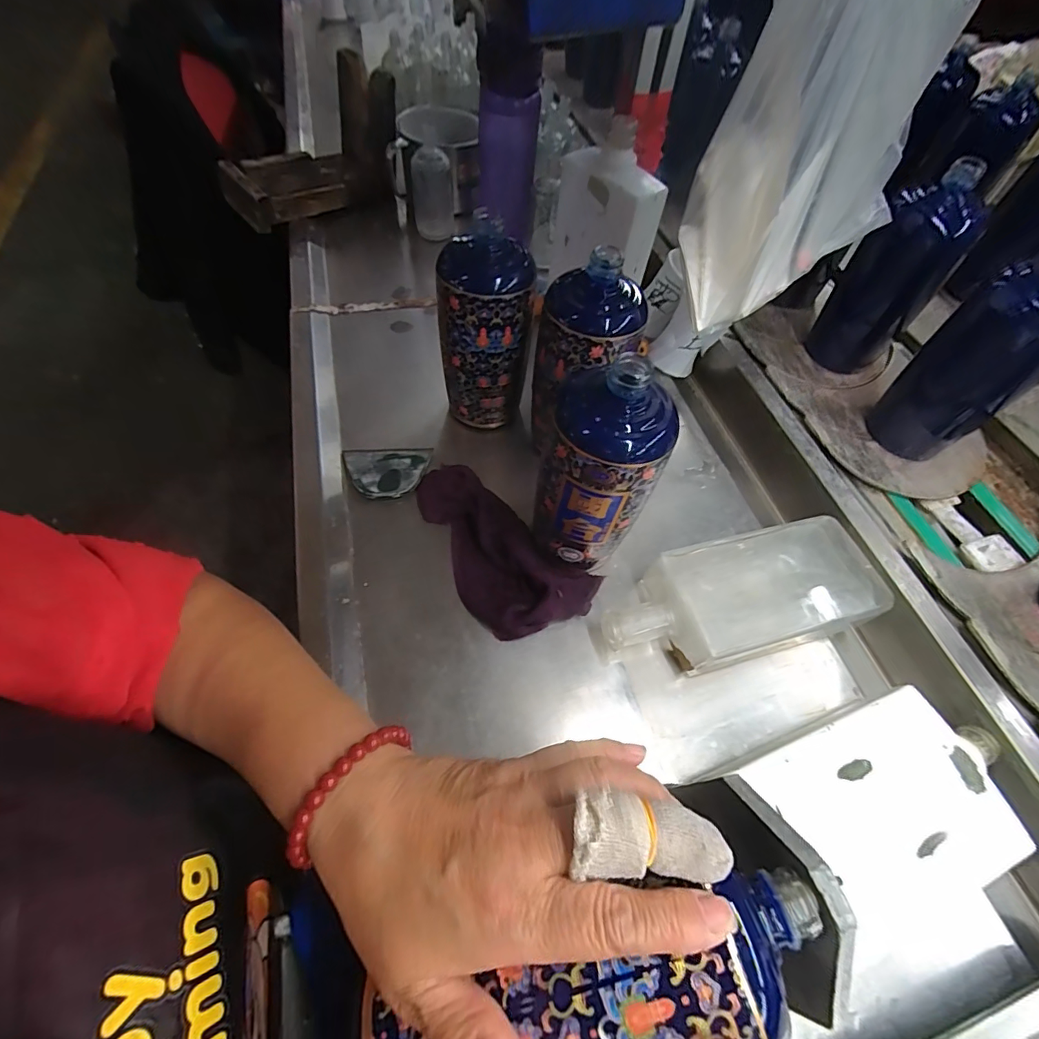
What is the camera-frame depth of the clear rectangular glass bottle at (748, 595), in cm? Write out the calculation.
Opposite edges: (604, 643), (871, 563)
Actual span across the line of sight ≈ 22.4 cm
Apparent span = √((871 - 604)² + (643 - 563)²) = 279 px
Focal length ≈ 480 px
Distance = focal length × actual span / apparent span = 480 × 22.4 / 279 = 38.5 cm
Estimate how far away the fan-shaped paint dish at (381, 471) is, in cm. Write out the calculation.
Opposite edges: (342, 463), (431, 461)
Actual span across the line of sight ≈ 8.4 cm
Apparent span = √((431 - 342)² + (463 - 461)²) = 89 px
Distance = focal length × actual span / apparent span = 480 × 8.4 / 89 = 45.3 cm
